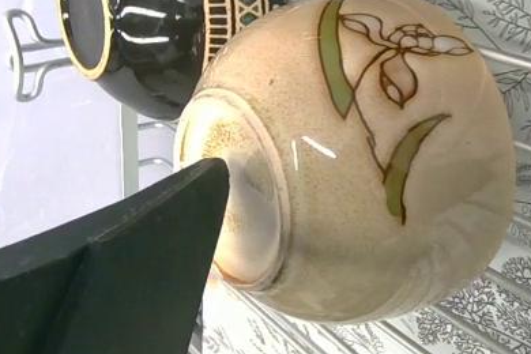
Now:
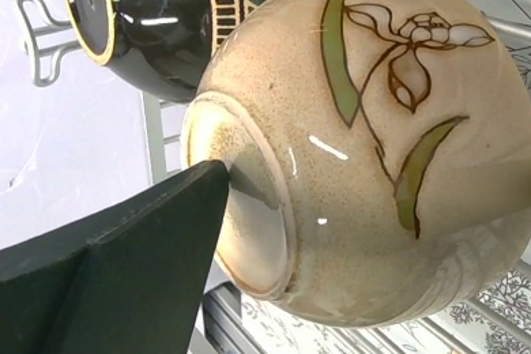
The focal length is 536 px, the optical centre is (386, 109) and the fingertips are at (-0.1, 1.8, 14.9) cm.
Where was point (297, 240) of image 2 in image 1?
[291, 224]
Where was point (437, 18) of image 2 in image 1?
[423, 29]
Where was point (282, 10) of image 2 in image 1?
[280, 18]
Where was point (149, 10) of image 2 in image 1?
[145, 28]
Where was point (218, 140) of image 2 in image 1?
[214, 137]
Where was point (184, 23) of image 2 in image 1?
[175, 44]
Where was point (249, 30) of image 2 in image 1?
[249, 35]
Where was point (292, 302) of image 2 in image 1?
[276, 294]
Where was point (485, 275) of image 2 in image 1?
[452, 280]
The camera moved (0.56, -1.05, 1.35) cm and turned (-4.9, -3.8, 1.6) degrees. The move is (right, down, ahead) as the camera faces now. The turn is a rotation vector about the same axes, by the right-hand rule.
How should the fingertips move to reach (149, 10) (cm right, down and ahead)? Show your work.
In image 1: (145, 28)
Lens distortion: small
With the camera's turn undone = (145, 28) rotated by (4.9, 3.8, -1.6) degrees = (180, -10)
Parallax in x = 180 - 149 = 31 px
Pixels from centre = 180 - 386 = -206 px
Depth = (focal length * move right - pixels from centre * move ahead) / parallax = (536 * 0.56 - (-206) * 1.35) / 31 = (300.16 - (-278.1)) / 31 = 578.26 / 31 = 18.7 cm
Right of the camera = (x - centre x) * depth / focal length = (149 - 386) * 18.7 / 536 = -8.3 cm
Down from the camera = (y - centre y) * depth / focal length = (10 - 109) * 18.7 / 536 = -3.5 cm
From the fingertips = (right, down, depth) - fingertips = (-8.3, -3.5, 18.7) - (-0.1, 1.8, 14.9) = (-8.2, -5.3, 3.8) cm
Would the fingertips close on that exact spot? no
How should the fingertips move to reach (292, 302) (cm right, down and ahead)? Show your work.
In image 1: (276, 294)
Lens distortion: small
With the camera's turn undone = (276, 294) rotated by (4.9, 3.8, -1.6) degrees = (319, 245)
Parallax in y = 245 - 302 = -57 px
Pixels from centre = 245 - 109 = 136 px
Depth = (focal length * move down - pixels from centre * move ahead) / parallax = (536 * (-1.05) - 136 * 1.35) / (-57) = (-562.8 - 183.6) / (-57) = -746.4 / (-57) = 13.1 cm
Right of the camera = (x - centre x) * depth / focal length = (292 - 386) * 13.1 / 536 = -2.3 cm
Down from the camera = (y - centre y) * depth / focal length = (302 - 109) * 13.1 / 536 = 4.7 cm
From the fingertips = (right, down, depth) - fingertips = (-2.3, 4.7, 13.1) - (-0.1, 1.8, 14.9) = (-2.2, 2.9, -1.8) cm
Would the fingertips close on that exact spot? maybe
